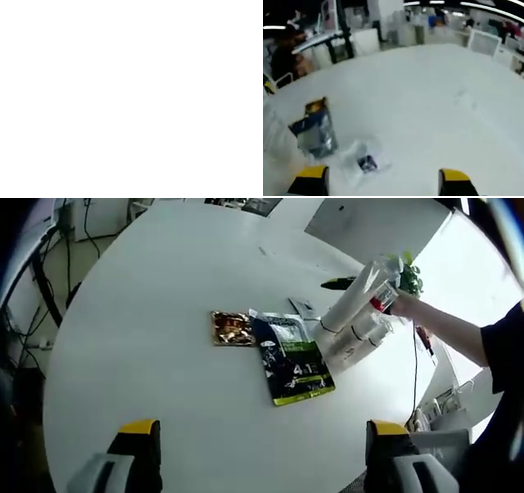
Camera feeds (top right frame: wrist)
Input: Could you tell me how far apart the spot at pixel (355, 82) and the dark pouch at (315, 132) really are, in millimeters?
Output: 182 millimeters
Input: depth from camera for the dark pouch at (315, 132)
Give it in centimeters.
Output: 18.7 centimeters
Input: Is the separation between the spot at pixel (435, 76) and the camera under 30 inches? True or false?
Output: True
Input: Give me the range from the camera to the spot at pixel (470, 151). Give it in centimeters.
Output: 15.2 centimeters
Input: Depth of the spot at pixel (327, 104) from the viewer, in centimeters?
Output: 26.1 centimeters
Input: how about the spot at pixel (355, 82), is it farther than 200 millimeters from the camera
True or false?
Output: True
